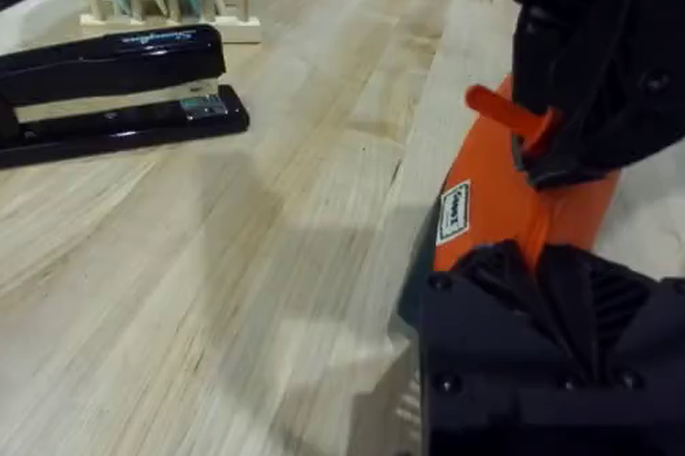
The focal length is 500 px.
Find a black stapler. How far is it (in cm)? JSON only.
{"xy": [116, 93], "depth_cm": 27.7}
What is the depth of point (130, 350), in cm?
21.7
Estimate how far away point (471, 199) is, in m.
0.220
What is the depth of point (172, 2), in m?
0.368
